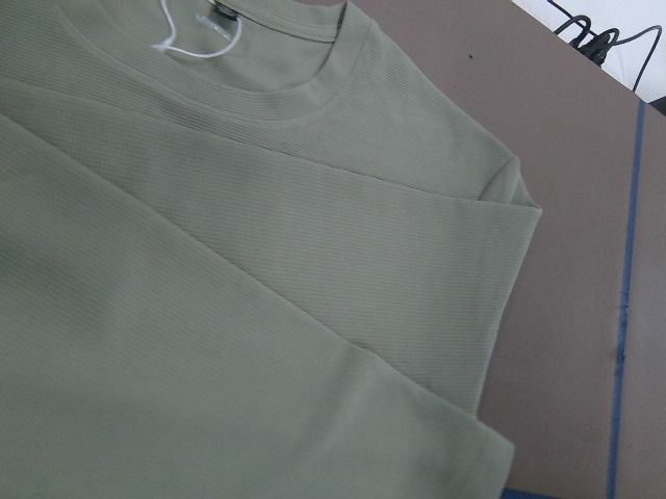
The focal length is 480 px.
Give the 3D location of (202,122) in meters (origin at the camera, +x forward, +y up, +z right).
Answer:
(0.285, 0.077, -0.077)

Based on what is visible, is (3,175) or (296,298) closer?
(3,175)

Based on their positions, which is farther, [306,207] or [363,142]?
[363,142]

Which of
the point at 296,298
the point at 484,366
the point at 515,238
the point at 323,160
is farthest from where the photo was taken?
the point at 515,238

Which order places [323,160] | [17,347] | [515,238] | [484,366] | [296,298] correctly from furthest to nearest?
[515,238], [484,366], [323,160], [296,298], [17,347]

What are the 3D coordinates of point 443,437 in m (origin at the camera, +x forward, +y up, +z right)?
(0.326, -0.125, 0.074)

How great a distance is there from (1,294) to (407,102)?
280mm

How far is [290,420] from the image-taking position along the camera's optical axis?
0.280m

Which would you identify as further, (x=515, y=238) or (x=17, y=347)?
(x=515, y=238)

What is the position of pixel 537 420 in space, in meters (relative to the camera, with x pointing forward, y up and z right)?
(0.366, -0.127, 0.154)

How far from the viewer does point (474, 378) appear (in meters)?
0.344

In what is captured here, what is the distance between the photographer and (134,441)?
242 mm

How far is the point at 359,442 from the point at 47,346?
18.1 cm

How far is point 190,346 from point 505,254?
0.246m

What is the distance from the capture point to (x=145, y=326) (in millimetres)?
252

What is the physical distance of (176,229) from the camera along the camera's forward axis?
10.54 inches

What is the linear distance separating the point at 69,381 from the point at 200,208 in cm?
11.0

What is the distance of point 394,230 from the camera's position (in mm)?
335

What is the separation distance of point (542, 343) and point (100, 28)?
37.1 centimetres

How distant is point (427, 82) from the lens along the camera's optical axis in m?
0.369

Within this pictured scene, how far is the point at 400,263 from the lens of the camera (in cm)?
33.2

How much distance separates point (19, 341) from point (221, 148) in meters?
0.145

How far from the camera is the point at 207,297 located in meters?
0.269
